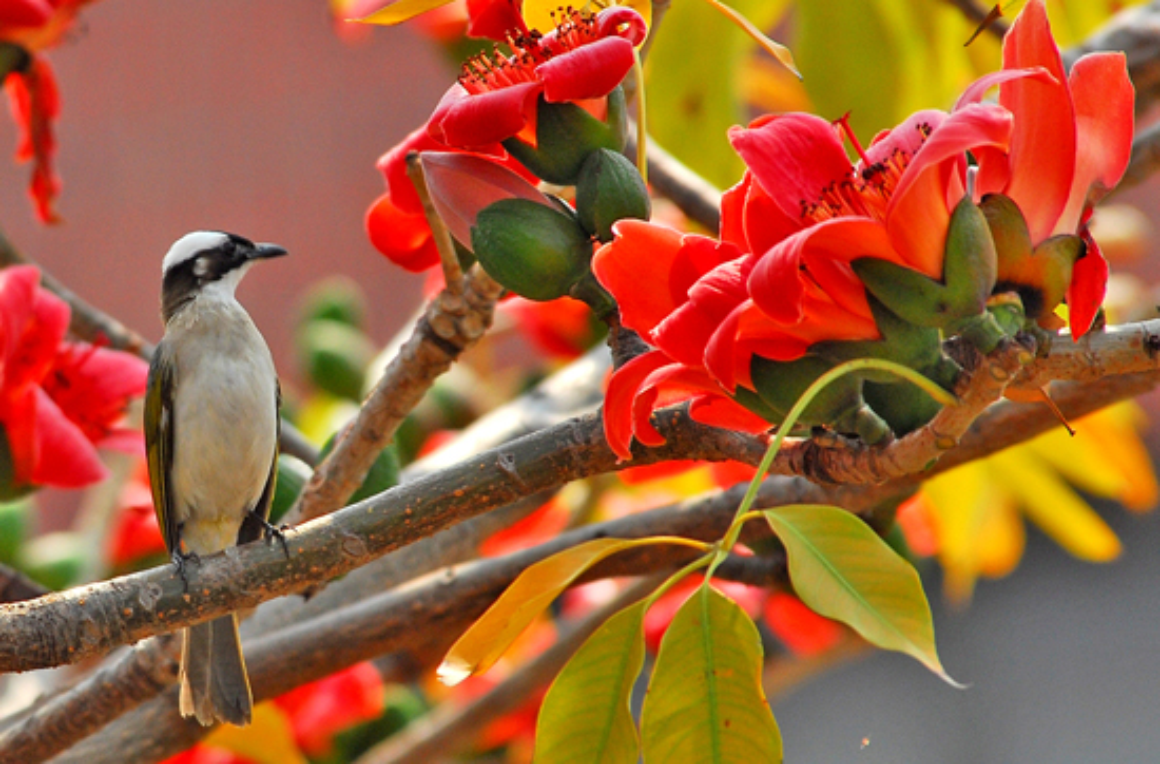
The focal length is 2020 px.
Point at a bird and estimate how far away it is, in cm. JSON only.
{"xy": [214, 446], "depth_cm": 69.4}
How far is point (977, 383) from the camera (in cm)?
35.0
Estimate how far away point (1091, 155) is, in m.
0.366
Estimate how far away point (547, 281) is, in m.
0.394
